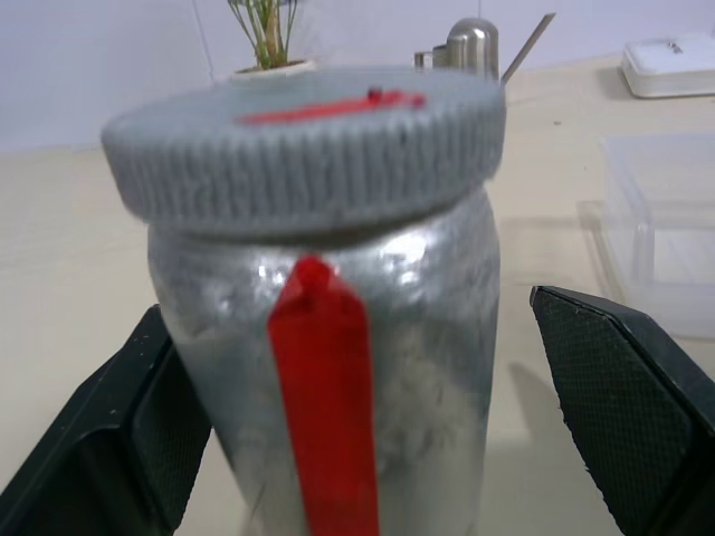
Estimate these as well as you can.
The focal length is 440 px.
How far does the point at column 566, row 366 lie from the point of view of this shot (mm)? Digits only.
85
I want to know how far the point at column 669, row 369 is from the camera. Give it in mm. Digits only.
63
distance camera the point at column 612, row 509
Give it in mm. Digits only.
69
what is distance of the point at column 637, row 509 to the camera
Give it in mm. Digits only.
65
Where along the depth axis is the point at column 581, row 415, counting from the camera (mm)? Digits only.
79
